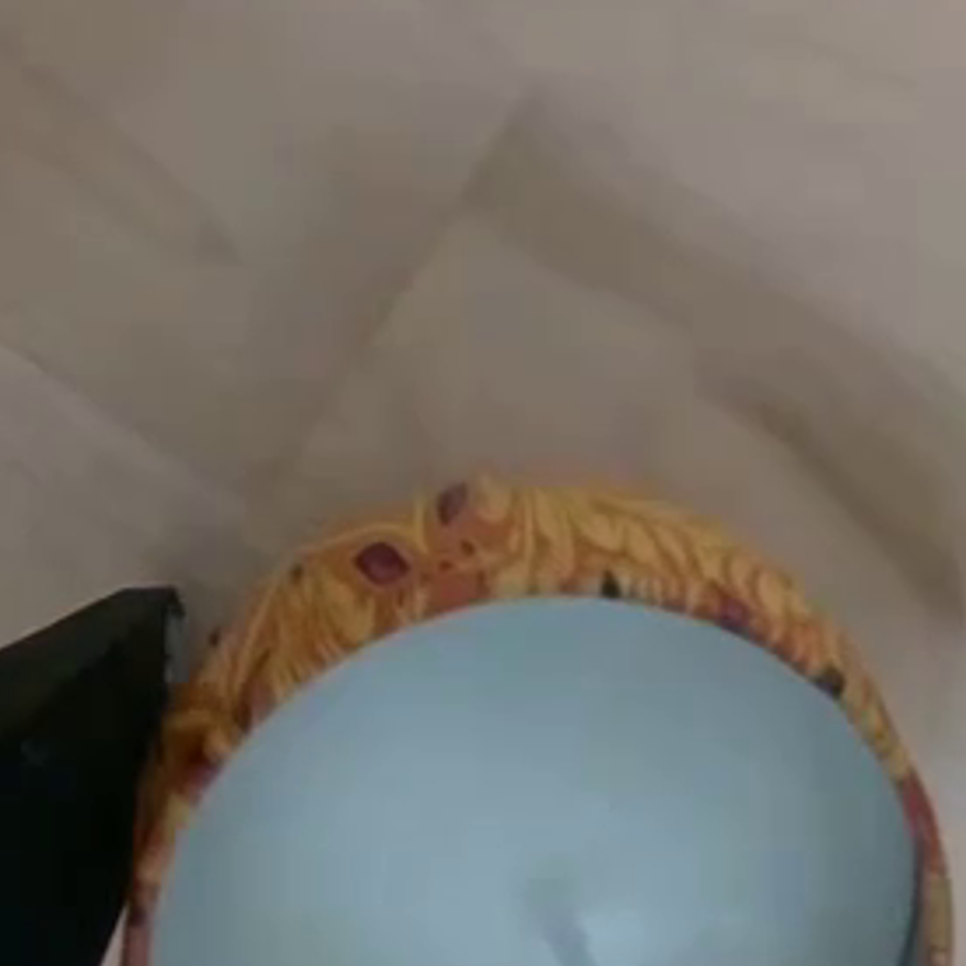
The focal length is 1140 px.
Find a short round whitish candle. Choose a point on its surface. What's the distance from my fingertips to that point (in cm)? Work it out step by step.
Where the fingertips would meet: pixel (588, 621), depth: about 10.9 cm
Short round whitish candle: pixel (551, 838), depth: about 8.7 cm
Ahead = object depth - fingertip depth = 8.7 - 10.9 = -2.2 cm
Right of the fingertips: about -0.5 cm
Down from the fingertips: about 1.3 cm
Straight-line distance = sqrt(ahead^2 + right^2 + down^2) = sqrt((-2.2)^2 + (-0.5)^2 + 1.3^2) = 2.6 cm
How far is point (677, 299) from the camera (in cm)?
10.6
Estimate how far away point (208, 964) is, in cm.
8.5
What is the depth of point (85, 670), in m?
0.084
